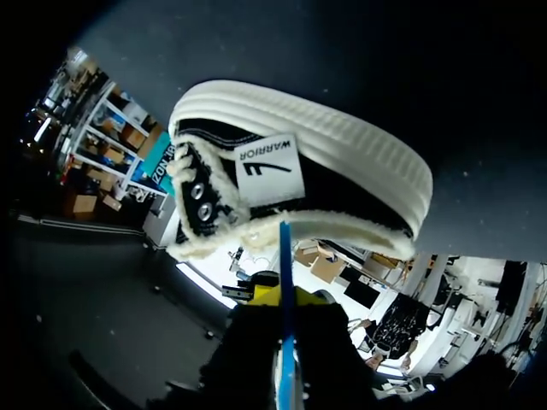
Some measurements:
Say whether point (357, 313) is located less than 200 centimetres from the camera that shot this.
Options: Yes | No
No
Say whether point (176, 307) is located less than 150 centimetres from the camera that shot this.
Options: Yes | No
No
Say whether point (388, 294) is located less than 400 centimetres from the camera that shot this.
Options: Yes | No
Yes
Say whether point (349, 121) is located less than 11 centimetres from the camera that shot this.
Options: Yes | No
Yes
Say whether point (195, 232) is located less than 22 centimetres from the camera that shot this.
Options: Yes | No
Yes
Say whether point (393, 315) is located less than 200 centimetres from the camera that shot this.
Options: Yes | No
Yes
